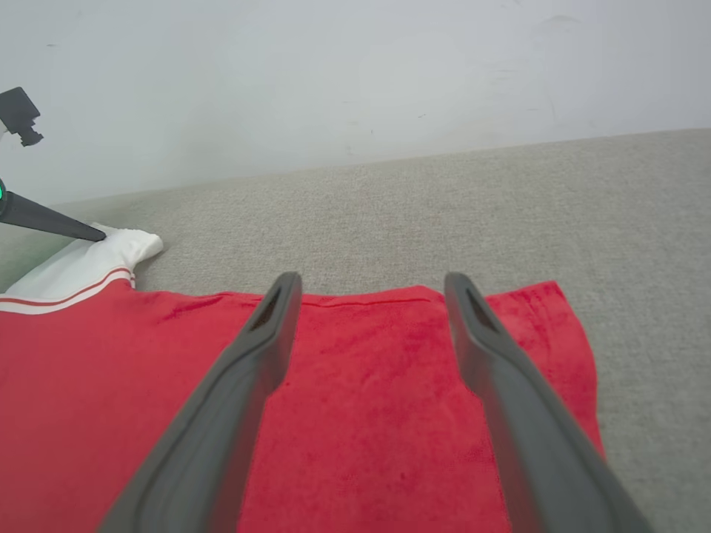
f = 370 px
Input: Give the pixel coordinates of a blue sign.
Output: can't see any blue sign
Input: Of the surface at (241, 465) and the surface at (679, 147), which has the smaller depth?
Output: surface at (241, 465)
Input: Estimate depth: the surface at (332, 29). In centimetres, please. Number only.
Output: 42.1
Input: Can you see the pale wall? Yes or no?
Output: yes
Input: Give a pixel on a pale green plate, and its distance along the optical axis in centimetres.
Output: pale green plate not found
